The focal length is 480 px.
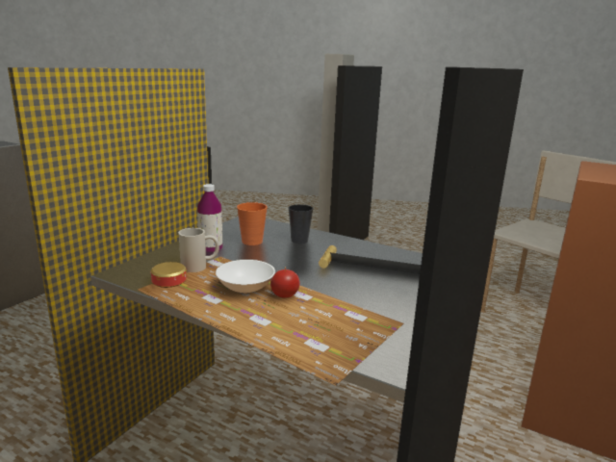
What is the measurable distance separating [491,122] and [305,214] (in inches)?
25.59

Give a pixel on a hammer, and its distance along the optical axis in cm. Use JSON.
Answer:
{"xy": [366, 262], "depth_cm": 132.5}

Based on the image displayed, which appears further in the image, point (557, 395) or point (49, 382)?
point (49, 382)

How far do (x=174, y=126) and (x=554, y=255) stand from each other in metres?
1.79

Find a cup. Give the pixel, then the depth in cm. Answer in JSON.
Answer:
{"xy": [251, 222], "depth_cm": 142.6}

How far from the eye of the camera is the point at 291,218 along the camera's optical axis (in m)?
1.47

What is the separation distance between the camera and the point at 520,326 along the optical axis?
2.48 m

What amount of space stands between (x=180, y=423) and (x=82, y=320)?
57.2 cm

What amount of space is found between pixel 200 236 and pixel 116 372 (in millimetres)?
689

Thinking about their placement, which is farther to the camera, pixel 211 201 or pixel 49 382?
pixel 49 382

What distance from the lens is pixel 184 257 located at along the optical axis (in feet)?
4.10

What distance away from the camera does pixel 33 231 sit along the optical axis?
2516 millimetres

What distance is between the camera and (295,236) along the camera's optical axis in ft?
4.85

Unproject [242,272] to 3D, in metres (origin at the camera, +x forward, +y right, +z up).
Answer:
(1.234, -0.170, -0.108)

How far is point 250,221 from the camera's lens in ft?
4.67

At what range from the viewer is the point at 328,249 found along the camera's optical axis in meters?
1.38

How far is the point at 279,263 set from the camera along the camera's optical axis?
1339mm

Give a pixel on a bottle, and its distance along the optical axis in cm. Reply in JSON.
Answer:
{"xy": [210, 218], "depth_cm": 136.5}

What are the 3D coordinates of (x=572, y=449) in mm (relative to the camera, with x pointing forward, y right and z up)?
(1694, 937, -774)
